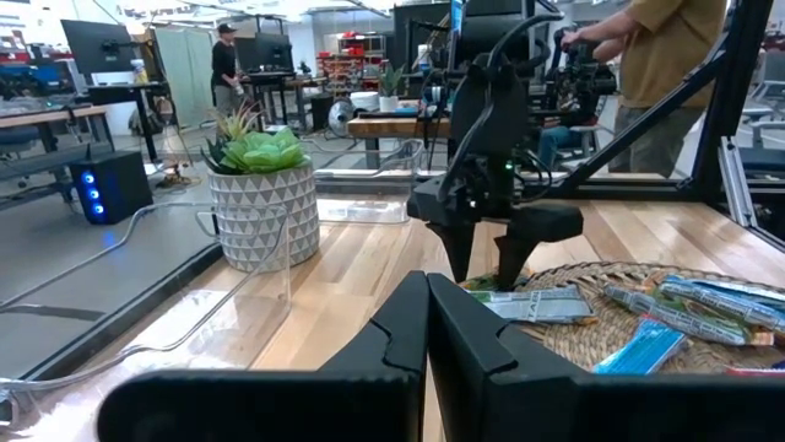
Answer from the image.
Prompt: After a quarter turn clockwise of the image, which of the monitor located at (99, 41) or the potted plant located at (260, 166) lies closer to the left edge?
Options: the monitor | the potted plant
Response: the potted plant

Prompt: Cropping in from just one edge, from which edge, top or bottom, would the monitor survive longer than the potted plant?
Options: bottom | top
Response: bottom

Prompt: In a mirror-image copy of the picture, is the monitor farther right than the potted plant?
Options: no | yes
Response: yes

Prompt: If a detector's box slid from the potted plant onto the monitor by mistake, did it slide right or left?
Options: right | left
Response: left

Prompt: If I tell someone to run a cable straight from the camera to one object, which needs more cable, the potted plant or the monitor?
Options: the monitor | the potted plant
Response: the monitor

Prompt: Compared with the monitor, does the potted plant need the focus ring turned more toward minimum focus?
Options: yes | no
Response: yes

